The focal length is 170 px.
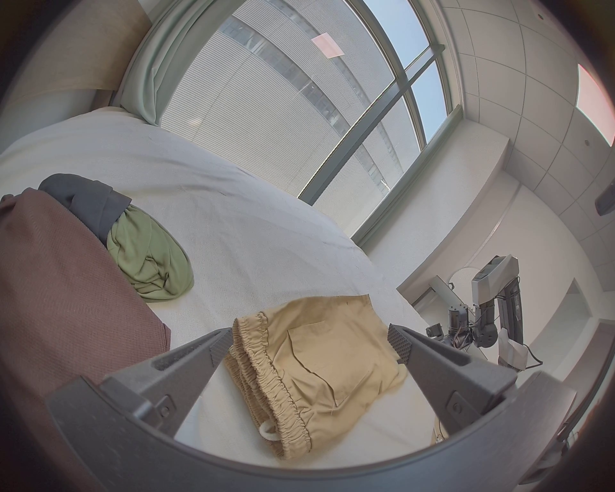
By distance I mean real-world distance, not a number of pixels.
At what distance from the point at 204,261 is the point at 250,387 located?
7.76 inches

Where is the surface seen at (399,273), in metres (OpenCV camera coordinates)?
(1.122, 0.334, 1.855)

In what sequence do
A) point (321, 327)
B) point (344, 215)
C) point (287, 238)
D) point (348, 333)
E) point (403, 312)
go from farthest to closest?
point (344, 215), point (403, 312), point (287, 238), point (348, 333), point (321, 327)

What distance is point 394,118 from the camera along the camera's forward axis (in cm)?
135.2

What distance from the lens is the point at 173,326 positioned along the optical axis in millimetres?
144

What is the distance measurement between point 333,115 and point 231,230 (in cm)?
137.0

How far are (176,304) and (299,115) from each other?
1.38 metres

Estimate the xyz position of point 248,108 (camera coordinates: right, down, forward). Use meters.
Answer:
(-0.386, -0.904, 0.857)

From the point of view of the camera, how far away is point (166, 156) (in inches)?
15.23

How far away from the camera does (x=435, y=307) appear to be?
1.97 m

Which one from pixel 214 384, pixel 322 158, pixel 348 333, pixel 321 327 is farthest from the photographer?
pixel 322 158

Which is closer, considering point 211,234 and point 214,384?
point 214,384

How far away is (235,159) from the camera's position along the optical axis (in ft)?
3.45

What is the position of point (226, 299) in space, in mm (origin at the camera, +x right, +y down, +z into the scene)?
(-119, 79, 224)

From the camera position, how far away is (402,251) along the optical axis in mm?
1863

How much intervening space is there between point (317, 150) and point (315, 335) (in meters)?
1.46

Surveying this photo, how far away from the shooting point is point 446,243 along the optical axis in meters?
1.78

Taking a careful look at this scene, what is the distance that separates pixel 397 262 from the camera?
188.8 centimetres

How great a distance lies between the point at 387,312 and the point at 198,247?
0.67 meters

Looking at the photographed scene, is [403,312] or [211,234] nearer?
[211,234]

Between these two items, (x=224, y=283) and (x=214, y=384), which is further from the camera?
(x=224, y=283)

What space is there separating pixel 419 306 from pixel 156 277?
2.80m

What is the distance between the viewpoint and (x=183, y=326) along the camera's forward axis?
0.500ft
